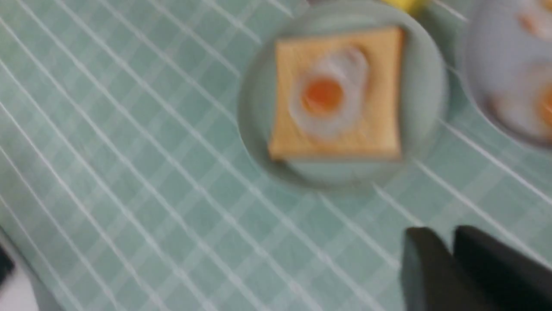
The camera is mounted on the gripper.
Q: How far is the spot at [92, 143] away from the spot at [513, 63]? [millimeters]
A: ~449 mm
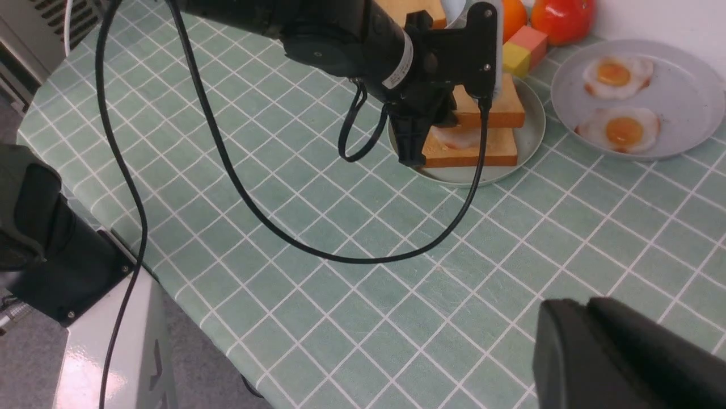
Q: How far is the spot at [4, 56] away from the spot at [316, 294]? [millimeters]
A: ~963 mm
